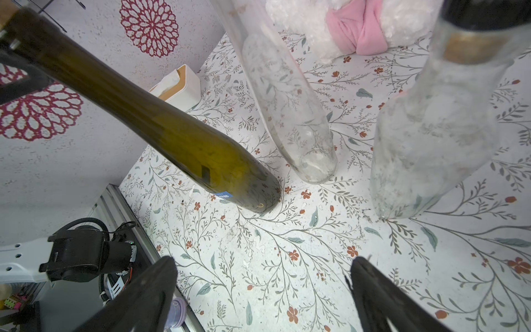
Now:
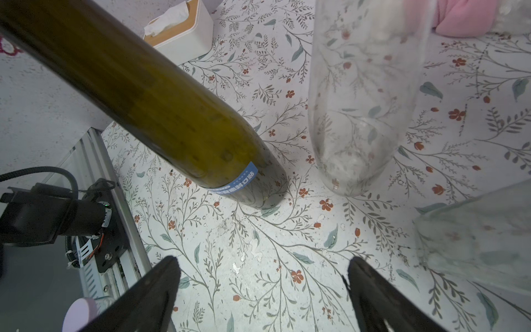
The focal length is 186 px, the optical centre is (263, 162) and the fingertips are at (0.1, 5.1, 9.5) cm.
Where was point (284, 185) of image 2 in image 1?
[273, 188]
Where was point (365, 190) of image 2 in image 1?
[331, 176]
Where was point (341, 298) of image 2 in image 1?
[329, 261]
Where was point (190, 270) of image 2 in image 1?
[209, 277]
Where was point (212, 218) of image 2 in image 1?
[221, 230]
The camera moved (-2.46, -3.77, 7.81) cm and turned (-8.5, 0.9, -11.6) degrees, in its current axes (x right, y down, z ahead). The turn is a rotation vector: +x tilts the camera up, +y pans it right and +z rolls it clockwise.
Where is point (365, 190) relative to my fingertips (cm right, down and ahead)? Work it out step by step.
Match in image 1: (331, 176)
Lens distortion: small
Without the rotation = (331, 176) rotated by (8.5, -0.9, 11.6) degrees = (326, 162)
Parallax in x = 326 - 365 = -39 px
Pixels from centre = 326 - 263 = 63 px
Depth = (focal length × move right - pixels from centre × move ahead) / parallax = (186 × (-2.46) - 63 × 7.81) / (-39) = (-457.56 - 492.03) / (-39) = -949.59 / (-39) = 24.3 cm
Right of the camera ≈ 13.3 cm
Down from the camera ≈ 3.4 cm
From the fingertips = (right, down, depth) - fingertips = (13.3, 3.4, 24.3) - (0.1, 5.1, 9.5) = (13.2, -1.7, 14.8) cm
Between the fingers? no
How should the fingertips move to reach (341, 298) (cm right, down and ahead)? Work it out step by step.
Match in image 1: (329, 261)
Lens distortion: small
Without the rotation = (329, 261) rotated by (8.5, -0.9, 11.6) degrees = (304, 238)
Parallax in y = 238 - 298 = -60 px
Pixels from centre = 238 - 162 = 76 px
Depth = (focal length × move down - pixels from centre × move ahead) / parallax = (186 × (-3.77) - 76 × 7.81) / (-60) = (-701.22 - 593.56) / (-60) = -1294.78 / (-60) = 21.6 cm
Right of the camera ≈ 9.2 cm
Down from the camera ≈ 14.7 cm
From the fingertips = (right, down, depth) - fingertips = (9.2, 14.7, 21.6) - (0.1, 5.1, 9.5) = (9.1, 9.6, 12.1) cm
Between the fingers? no
